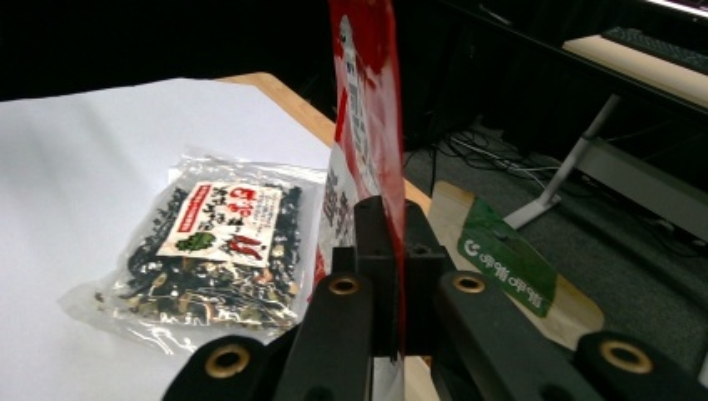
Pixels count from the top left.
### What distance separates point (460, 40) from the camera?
1.42 meters

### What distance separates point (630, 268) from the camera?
1.47 meters

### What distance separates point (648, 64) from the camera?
0.97 meters

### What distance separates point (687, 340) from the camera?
1.25 meters

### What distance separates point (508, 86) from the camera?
1.94 meters

